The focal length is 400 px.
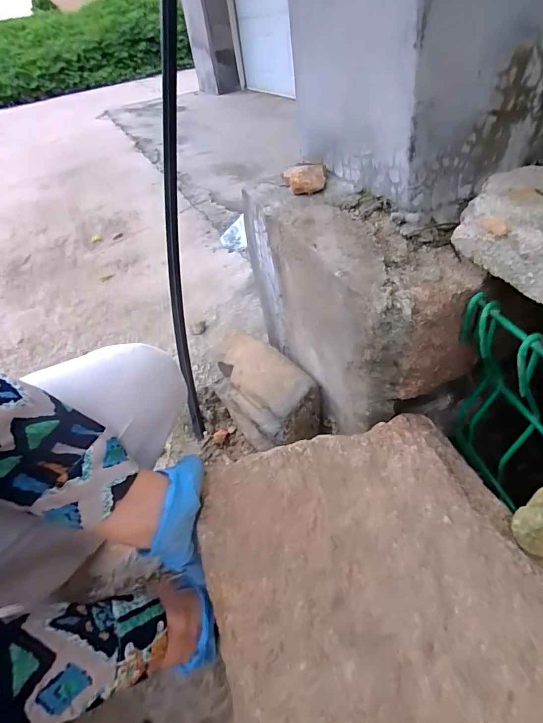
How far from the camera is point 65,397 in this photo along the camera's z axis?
33.7cm

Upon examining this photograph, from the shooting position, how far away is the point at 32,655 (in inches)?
11.81

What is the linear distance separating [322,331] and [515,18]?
0.38 m

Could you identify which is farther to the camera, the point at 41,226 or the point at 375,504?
the point at 41,226

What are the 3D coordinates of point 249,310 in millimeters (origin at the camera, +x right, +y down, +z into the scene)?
(-54, -135, 995)

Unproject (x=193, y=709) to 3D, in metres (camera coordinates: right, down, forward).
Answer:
(-0.081, 0.359, 0.464)

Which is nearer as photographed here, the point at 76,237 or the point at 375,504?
the point at 375,504

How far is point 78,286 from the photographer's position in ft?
4.00

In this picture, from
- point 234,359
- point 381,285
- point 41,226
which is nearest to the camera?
point 381,285

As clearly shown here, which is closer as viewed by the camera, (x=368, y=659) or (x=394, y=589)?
(x=368, y=659)

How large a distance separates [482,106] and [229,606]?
53.5 centimetres

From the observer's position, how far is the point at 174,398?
376 millimetres

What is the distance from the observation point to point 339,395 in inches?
21.23

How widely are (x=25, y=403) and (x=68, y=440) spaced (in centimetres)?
4.3

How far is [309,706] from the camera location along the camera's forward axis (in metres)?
0.28

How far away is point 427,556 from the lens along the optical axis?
35.3 centimetres

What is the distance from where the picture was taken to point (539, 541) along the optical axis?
0.34 metres

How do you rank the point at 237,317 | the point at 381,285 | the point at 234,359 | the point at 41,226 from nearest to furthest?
the point at 381,285 < the point at 234,359 < the point at 237,317 < the point at 41,226

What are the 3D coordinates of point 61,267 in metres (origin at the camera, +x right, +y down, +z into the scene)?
(-0.715, -0.330, 1.349)

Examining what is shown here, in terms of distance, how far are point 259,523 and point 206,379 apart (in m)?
0.47

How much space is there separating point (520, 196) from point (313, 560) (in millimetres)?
389

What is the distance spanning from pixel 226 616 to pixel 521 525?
0.25 meters

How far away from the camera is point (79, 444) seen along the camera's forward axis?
1.059ft
